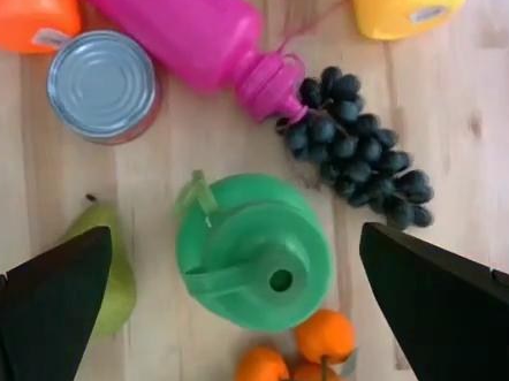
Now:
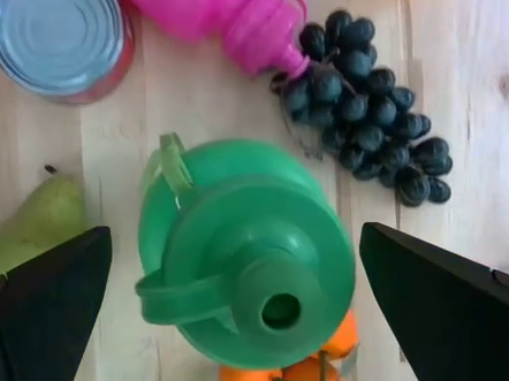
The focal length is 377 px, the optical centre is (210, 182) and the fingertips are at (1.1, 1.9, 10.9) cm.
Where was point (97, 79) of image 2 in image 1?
[132, 125]
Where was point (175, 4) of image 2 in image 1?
[197, 65]
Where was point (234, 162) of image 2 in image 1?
[248, 191]
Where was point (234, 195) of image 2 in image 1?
[249, 213]
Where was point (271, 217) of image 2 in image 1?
[276, 229]
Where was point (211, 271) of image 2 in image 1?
[233, 263]
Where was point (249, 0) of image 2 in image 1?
[258, 62]
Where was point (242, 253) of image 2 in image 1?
[255, 252]
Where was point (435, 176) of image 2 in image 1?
[418, 204]
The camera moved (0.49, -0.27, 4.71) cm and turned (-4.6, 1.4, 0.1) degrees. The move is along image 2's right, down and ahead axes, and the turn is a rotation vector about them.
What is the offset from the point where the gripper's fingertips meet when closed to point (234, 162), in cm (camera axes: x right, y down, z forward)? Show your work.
Same point in image 1: (248, 191)
Lens distortion: small
Without the rotation = (248, 191) rotated by (4.6, -1.4, -0.1) degrees = (239, 161)
Disparity in x = 239 - 234 = 5 px, too small to triangulate
Estimated depth ≈ 14.6 cm
Right of the camera = (x - centre x) * depth / focal length = (234 - 210) * 14.6 / 377 = 0.9 cm
Down from the camera = (y - centre y) * depth / focal length = (162 - 182) * 14.6 / 377 = -0.8 cm
From the fingertips = (right, down, depth) - fingertips = (0.9, -0.8, 14.6) - (1.1, 1.9, 10.9) = (-0.2, -2.7, 3.7) cm
Would closing now pinch that exact spot? no
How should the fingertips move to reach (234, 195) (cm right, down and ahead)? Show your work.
Same point in image 1: (249, 213)
Lens distortion: small, but there's too little parallax to triangulate reliably
Estimated depth ≈ 10.4 cm
Right of the camera = (x - centre x) * depth / focal length = (234 - 210) * 10.4 / 377 = 0.7 cm
Down from the camera = (y - centre y) * depth / focal length = (195 - 182) * 10.4 / 377 = 0.4 cm
From the fingertips = (right, down, depth) - fingertips = (0.7, 0.4, 10.4) - (1.1, 1.9, 10.9) = (-0.4, -1.5, -0.5) cm
Would closing now pinch that exact spot? maybe
